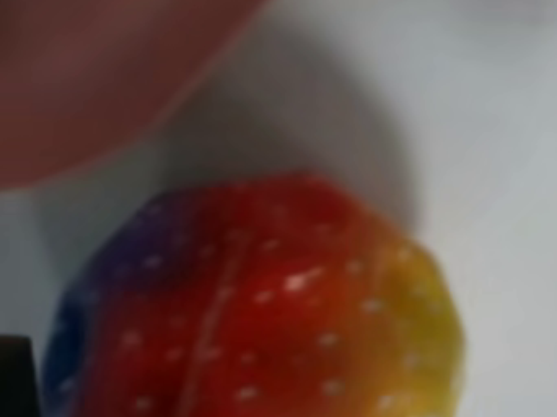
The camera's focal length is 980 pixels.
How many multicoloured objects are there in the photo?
There is one multicoloured object.
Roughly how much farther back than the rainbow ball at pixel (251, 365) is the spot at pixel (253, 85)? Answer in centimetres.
About 3.4 cm further away.
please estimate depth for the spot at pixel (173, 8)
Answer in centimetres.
Looks like 15.7 cm.
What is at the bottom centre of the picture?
It is a bumpy, rainbow-coloured ball.
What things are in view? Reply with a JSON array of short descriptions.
["rainbow-coloured bumpy ball", "blurry reddish-pink object", "black object at the edge", "pale surface"]
